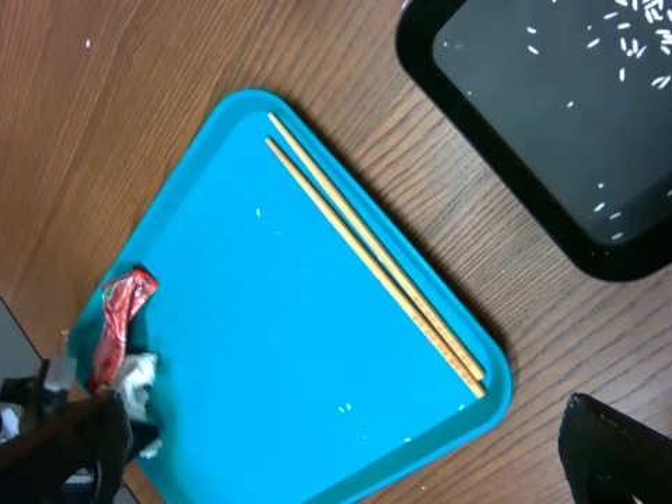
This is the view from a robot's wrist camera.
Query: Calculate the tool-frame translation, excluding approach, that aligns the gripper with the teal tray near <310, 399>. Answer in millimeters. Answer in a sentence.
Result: To line the gripper up with the teal tray near <310, 399> in its own frame, it should move 29 mm left and 208 mm down.
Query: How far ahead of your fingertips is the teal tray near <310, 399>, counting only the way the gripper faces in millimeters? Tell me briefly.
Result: 229 mm from the fingertips.
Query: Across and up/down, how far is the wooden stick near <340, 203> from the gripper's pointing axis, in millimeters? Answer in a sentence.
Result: Move the gripper 2 mm left and 34 mm down.
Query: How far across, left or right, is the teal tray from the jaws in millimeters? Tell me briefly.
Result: 29 mm left.
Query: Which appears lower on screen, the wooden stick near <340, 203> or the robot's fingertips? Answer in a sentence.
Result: The robot's fingertips are lower in the image.
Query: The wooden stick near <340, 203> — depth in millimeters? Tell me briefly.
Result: Approximately 327 mm.
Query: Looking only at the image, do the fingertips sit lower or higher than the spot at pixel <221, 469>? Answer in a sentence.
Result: In the image, the fingertips appear higher than the spot at pixel <221, 469>.
